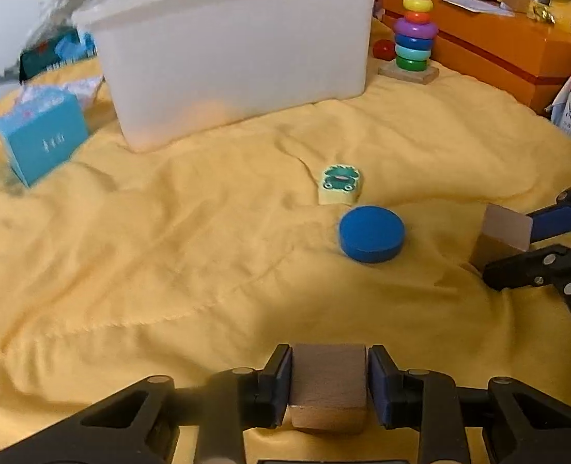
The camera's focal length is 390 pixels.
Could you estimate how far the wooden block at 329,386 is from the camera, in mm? Around 121 mm.
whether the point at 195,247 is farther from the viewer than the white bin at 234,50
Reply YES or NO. NO.
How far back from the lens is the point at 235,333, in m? Around 0.17 m.
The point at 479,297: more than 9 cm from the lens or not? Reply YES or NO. YES.
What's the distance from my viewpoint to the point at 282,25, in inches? Around 11 in.
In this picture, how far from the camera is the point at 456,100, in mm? Around 335 mm.
